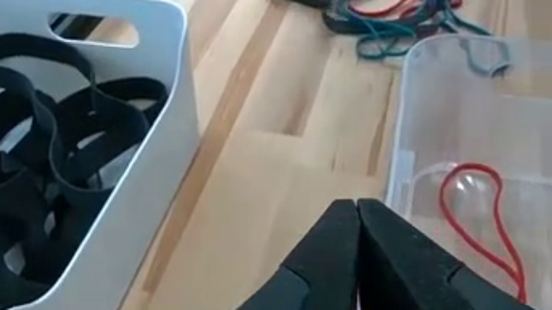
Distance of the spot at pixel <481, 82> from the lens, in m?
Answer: 0.327 m.
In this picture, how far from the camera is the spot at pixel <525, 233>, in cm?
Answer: 25.0 cm.
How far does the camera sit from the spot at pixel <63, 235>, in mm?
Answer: 245 mm.
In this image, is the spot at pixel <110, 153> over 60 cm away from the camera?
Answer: No.
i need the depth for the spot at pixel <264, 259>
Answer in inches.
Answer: 10.1 in.
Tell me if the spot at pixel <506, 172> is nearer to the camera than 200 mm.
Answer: No.
